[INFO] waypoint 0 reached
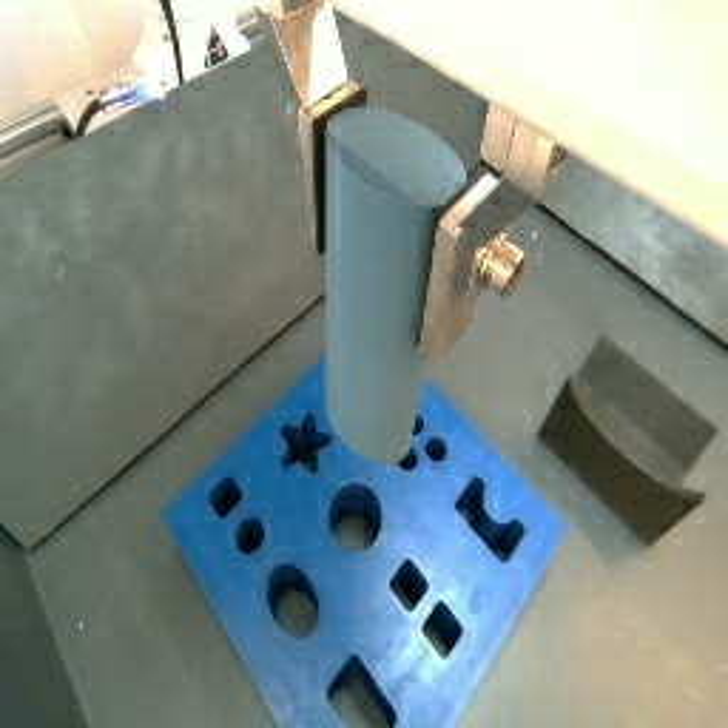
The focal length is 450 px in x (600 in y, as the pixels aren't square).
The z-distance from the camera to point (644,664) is 0.358 m.
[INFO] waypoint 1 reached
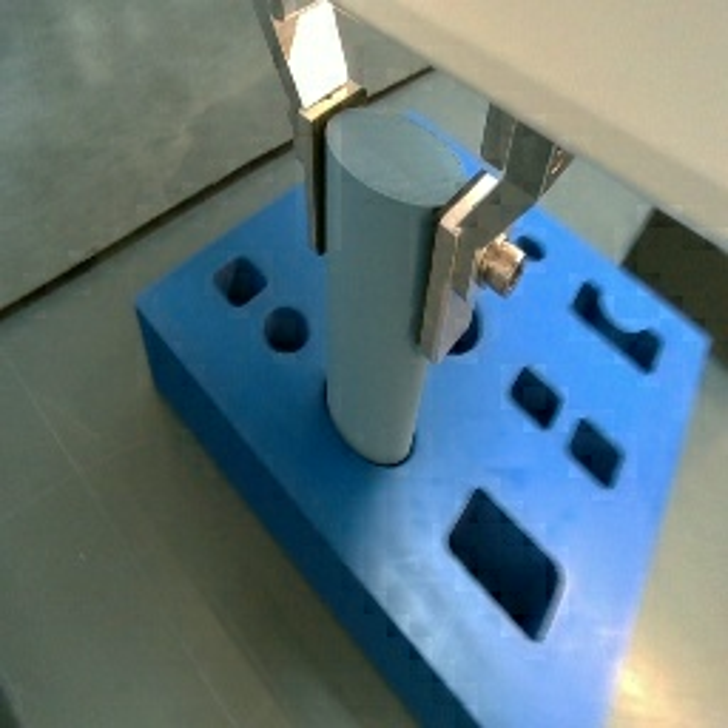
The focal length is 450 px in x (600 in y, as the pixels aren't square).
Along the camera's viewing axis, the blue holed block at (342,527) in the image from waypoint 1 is 0.174 m out.
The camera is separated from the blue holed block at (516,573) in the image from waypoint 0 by 0.339 m.
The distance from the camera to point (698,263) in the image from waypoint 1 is 0.322 m.
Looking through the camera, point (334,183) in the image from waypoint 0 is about 0.133 m away.
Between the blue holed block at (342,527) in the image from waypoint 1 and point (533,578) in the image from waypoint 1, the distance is 0.089 m.
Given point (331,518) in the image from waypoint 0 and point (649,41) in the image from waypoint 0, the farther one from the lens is point (331,518) in the image from waypoint 0.
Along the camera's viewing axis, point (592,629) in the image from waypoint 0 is 0.369 m out.
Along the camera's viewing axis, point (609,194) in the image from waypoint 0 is 0.618 m out.
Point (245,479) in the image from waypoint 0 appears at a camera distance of 0.369 m.
